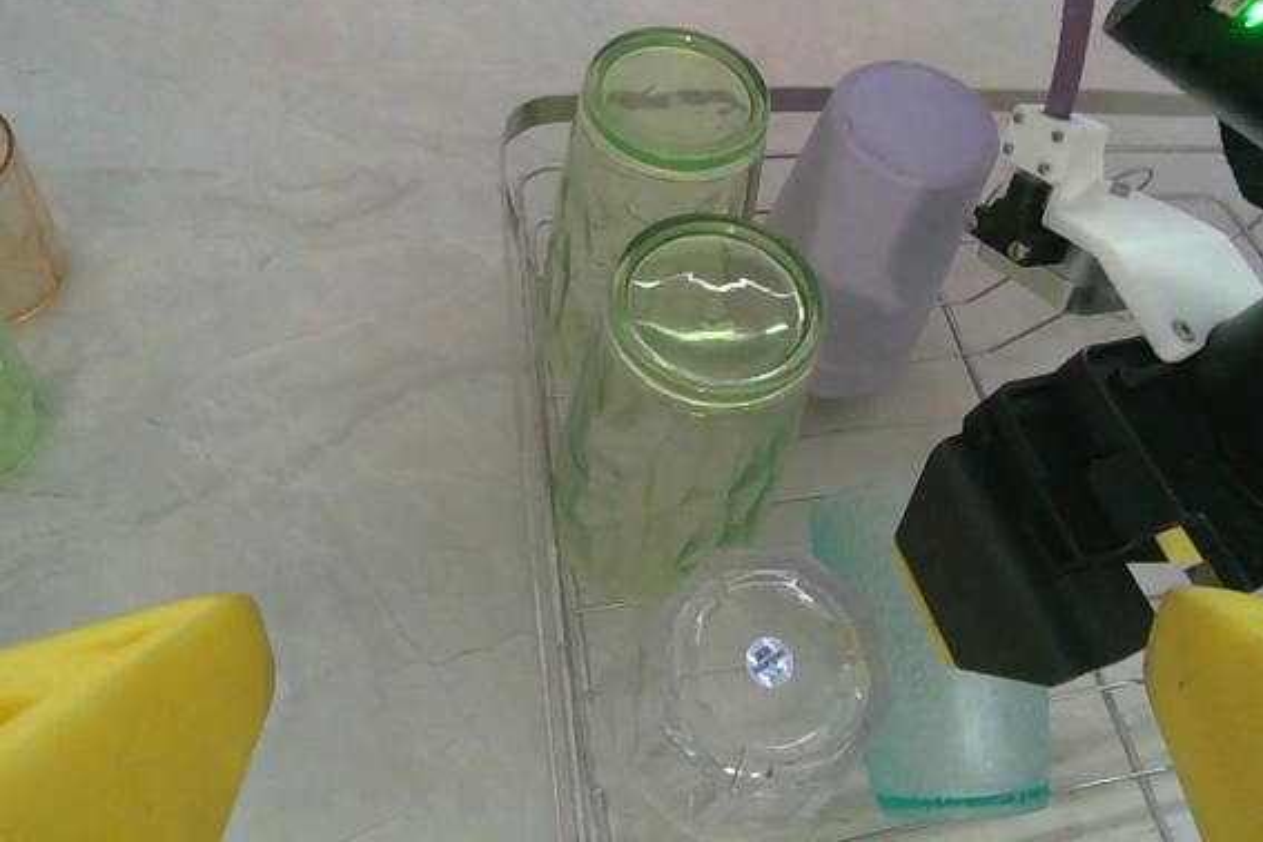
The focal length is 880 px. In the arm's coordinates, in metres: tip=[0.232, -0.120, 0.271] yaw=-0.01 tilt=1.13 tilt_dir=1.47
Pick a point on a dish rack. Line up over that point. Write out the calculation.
Dish rack: pixel (1117, 787)
Going straight down, the gripper lands: below the picture
Offset right in the picture ≈ 0.210 m
Offset up in the picture ≈ 0.031 m
Picture right, in the arm's axes = (cos(yaw), sin(yaw)) = (cos(-0.01), sin(-0.01)) = (1.000, -0.010)
Picture up, in the arm's axes = (-sin(yaw), cos(yaw)) = (0.010, 1.000)
Move = offset right · picture right + offset up · picture up = 0.210 · (1.000, -0.010) + 0.031 · (0.010, 1.000) = (0.210, 0.029) m
New position = tip + move = (0.232, -0.120) + (0.210, 0.029) = (0.442, -0.091) m
Length of the move = √(0.210² + 0.029²) = 0.212 m
Lined up before moving (within 0.02 m)? 0.212 ≥ 0.02, so no
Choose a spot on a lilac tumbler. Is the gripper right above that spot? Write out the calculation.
Lilac tumbler: pixel (887, 179)
Going straight down, the gripper lands: below the picture
Offset right in the picture ≈ 0.078 m
Offset up in the picture ≈ 0.179 m
Picture right, in the arm's axes = (cos(yaw), sin(yaw)) = (cos(-0.01), sin(-0.01)) = (1.000, -0.010)
Picture up, in the arm's axes = (-sin(yaw), cos(yaw)) = (0.010, 1.000)
Move = offset right · picture right + offset up · picture up = 0.078 · (1.000, -0.010) + 0.179 · (0.010, 1.000) = (0.080, 0.178) m
New position = tip + move = (0.232, -0.120) + (0.080, 0.178) = (0.312, 0.058) m
Length of the move = √(0.080² + 0.178²) = 0.195 m
Lined up (within 0.02 m)? 0.195 ≥ 0.02, so no
